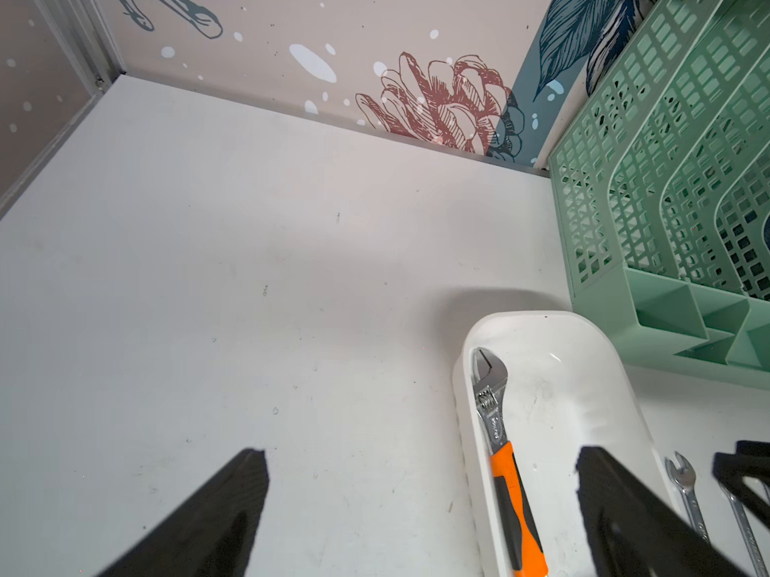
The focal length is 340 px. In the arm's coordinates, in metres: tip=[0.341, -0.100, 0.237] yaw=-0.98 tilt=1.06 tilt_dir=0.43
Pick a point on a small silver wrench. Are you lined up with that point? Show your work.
Small silver wrench: pixel (682, 475)
Spot straight below the gripper: (351, 487)
Offset right in the image ≈ 0.342 m
Offset up in the image ≈ 0.010 m
Image right, in the arm's axes = (cos(yaw), sin(yaw)) = (cos(-0.98), sin(-0.98)) = (0.557, -0.830)
Image up, in the arm's axes = (-sin(yaw), cos(yaw)) = (0.830, 0.557)
Move = offset right × image right + offset up × image up = 0.342 × (0.557, -0.830) + 0.010 × (0.830, 0.557) = (0.199, -0.278) m
Goal = tip + move = (0.341, -0.100) + (0.199, -0.278) = (0.540, -0.378) m
Length of the move = √(0.199² + (-0.278)²) = 0.342 m
Lined up (within 0.02 m)? 0.342 ≥ 0.02, so no
